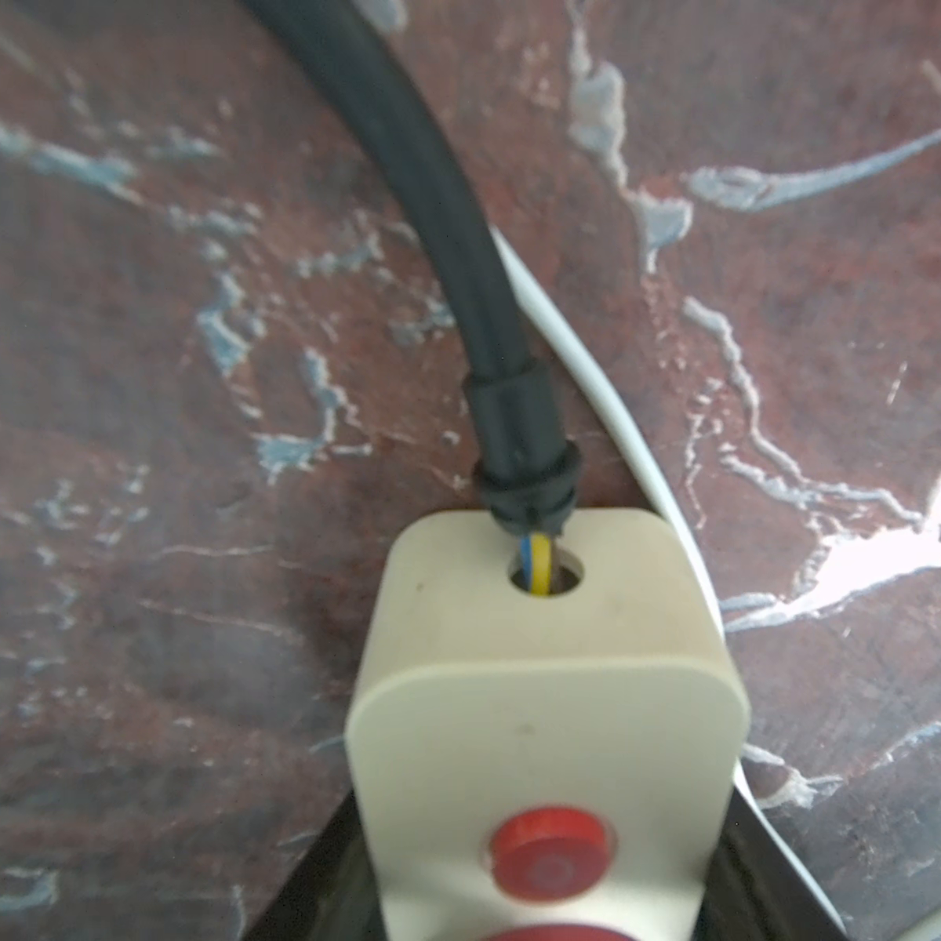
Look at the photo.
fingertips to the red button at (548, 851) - 3.0 centimeters
